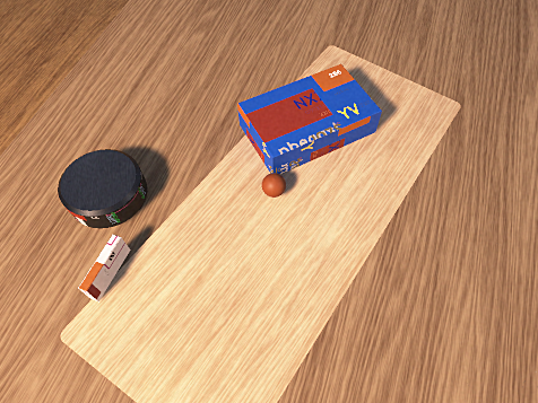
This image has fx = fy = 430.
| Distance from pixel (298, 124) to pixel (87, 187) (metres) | 0.236 |
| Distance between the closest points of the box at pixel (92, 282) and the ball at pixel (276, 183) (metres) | 0.152 |
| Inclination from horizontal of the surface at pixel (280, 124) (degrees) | 0 |
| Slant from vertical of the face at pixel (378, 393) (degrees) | 90 |
